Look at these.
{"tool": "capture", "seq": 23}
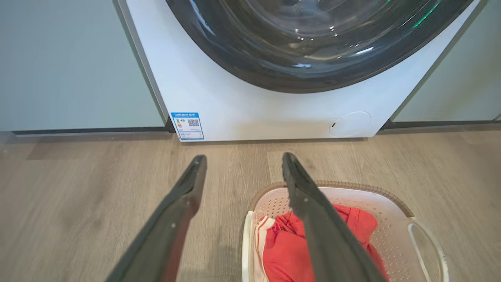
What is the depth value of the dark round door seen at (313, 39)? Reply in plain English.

The photo places the dark round door seen at (313, 39) at a depth of 338mm.

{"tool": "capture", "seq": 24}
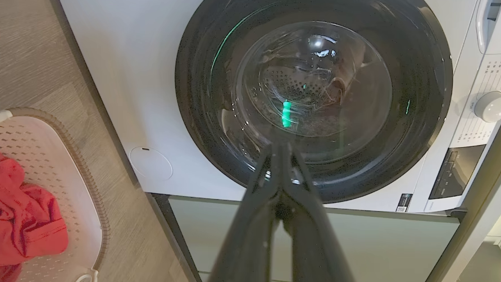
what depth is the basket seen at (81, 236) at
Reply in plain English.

The distance between the lens and the basket seen at (81, 236) is 502mm.

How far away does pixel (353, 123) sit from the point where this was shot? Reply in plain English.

Pixel (353, 123) has a depth from the camera of 518mm.

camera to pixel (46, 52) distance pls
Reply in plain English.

The camera is separated from pixel (46, 52) by 527mm.

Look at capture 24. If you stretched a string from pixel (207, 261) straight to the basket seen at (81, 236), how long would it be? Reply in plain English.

Pixel (207, 261) and the basket seen at (81, 236) are 587mm apart.

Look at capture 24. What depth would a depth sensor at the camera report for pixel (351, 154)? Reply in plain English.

By my estimate, pixel (351, 154) is 550mm from the camera.

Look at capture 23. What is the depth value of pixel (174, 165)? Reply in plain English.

The depth at pixel (174, 165) is 550mm.

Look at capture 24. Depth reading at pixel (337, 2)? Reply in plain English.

Along the camera's viewing axis, pixel (337, 2) is 368mm out.

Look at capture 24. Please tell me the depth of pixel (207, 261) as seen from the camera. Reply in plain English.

By my estimate, pixel (207, 261) is 1012mm from the camera.

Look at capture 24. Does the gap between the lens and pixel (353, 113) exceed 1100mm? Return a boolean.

False

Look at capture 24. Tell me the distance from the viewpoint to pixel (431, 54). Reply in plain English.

From where the picture was taken, pixel (431, 54) is about 362mm away.

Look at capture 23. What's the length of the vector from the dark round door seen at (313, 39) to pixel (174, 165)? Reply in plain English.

The Euclidean distance from the dark round door seen at (313, 39) to pixel (174, 165) measures 467mm.

